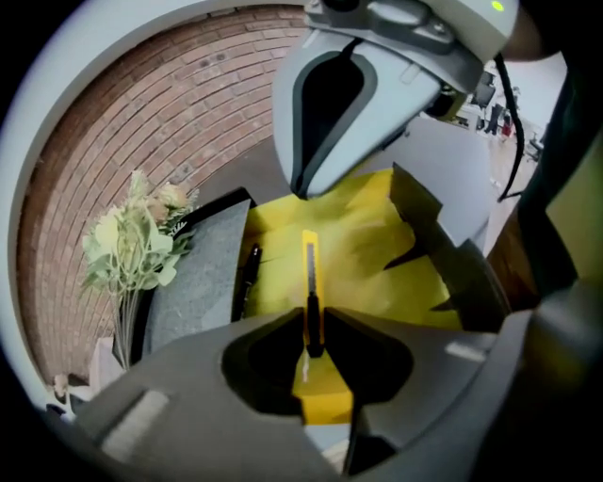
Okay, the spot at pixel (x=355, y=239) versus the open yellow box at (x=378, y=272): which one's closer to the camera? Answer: open yellow box at (x=378, y=272)
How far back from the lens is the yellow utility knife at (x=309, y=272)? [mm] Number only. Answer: 134
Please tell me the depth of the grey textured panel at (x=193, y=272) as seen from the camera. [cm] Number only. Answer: 12.0
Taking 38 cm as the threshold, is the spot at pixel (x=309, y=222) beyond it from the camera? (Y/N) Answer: N
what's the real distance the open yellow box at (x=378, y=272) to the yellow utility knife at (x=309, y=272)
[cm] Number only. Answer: 6.8
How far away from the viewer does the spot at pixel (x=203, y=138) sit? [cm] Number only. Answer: 45.1
